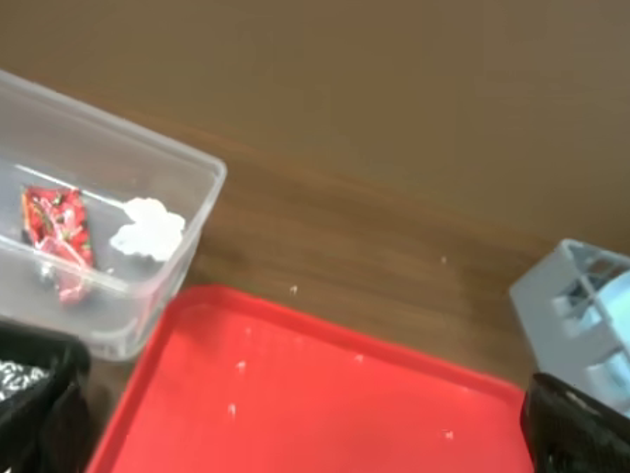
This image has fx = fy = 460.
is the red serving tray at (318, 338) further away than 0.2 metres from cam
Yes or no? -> Yes.
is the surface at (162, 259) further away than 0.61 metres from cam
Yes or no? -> No.
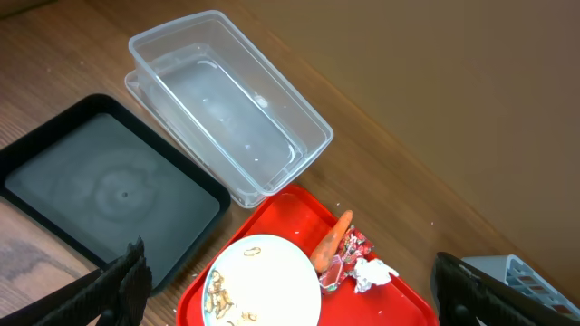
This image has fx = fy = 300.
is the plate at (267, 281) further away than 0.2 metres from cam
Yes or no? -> Yes.
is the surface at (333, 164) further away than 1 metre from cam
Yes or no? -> No.
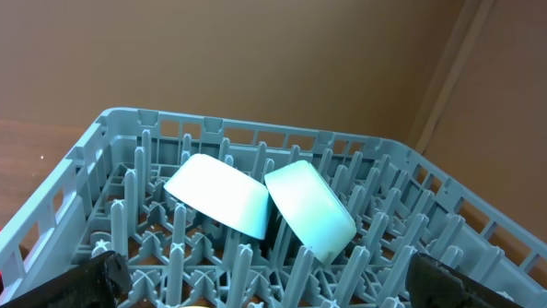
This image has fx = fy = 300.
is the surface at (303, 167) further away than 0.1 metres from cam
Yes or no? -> Yes.
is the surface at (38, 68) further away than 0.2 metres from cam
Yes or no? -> Yes.
